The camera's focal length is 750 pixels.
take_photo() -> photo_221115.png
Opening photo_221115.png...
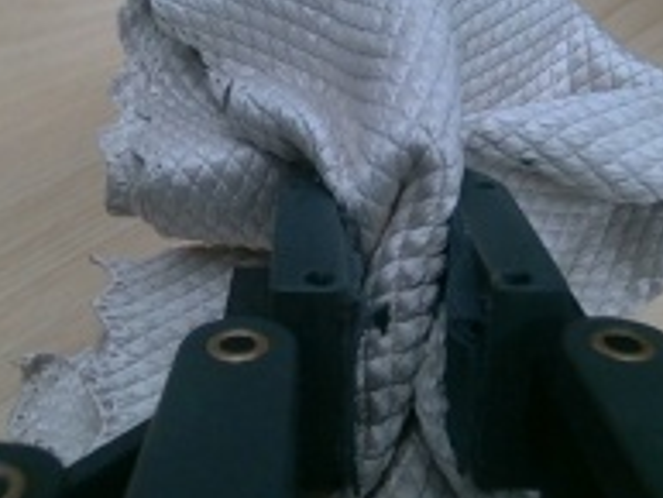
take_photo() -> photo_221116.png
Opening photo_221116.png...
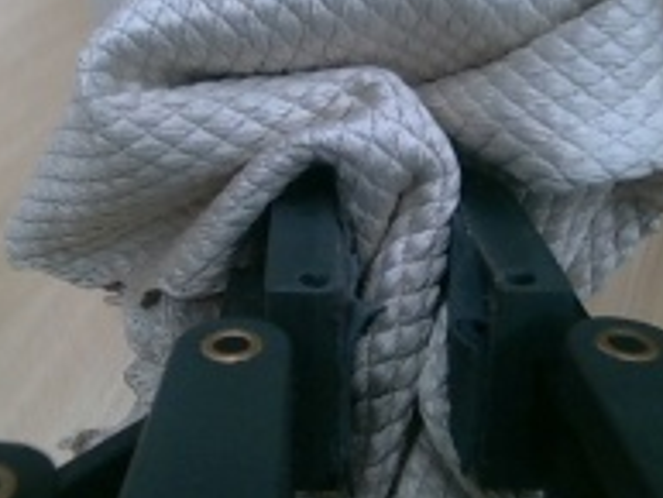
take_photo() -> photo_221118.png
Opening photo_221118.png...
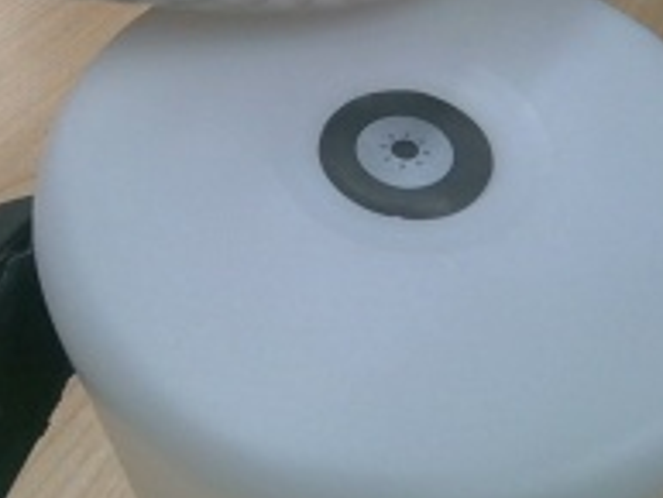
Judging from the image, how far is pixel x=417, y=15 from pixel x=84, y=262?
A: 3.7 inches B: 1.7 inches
B
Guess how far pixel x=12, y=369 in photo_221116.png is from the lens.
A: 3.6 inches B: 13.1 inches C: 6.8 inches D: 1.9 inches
C
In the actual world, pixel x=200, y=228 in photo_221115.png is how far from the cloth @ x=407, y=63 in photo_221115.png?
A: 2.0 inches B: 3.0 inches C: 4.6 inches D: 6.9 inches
A
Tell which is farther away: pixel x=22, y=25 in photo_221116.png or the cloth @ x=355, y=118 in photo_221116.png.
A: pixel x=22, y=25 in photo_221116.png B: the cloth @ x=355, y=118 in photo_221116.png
A
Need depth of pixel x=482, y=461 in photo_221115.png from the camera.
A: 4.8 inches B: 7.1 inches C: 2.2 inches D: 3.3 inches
D
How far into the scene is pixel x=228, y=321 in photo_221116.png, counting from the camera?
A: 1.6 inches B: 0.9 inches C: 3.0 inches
C
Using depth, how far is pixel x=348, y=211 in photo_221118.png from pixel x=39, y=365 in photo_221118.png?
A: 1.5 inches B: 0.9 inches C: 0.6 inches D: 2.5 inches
A
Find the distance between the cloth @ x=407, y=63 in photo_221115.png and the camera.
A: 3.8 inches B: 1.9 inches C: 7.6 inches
A
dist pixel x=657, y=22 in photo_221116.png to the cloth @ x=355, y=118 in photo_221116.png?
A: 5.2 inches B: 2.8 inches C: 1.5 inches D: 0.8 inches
C
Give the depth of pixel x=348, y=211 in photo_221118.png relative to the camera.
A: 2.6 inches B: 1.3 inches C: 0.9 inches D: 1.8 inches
A
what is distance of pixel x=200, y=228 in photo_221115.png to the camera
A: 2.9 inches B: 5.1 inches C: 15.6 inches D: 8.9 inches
B
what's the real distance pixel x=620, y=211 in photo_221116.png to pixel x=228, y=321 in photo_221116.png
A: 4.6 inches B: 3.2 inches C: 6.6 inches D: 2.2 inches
D
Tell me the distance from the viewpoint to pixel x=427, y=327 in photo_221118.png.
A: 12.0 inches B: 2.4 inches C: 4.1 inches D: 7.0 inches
B
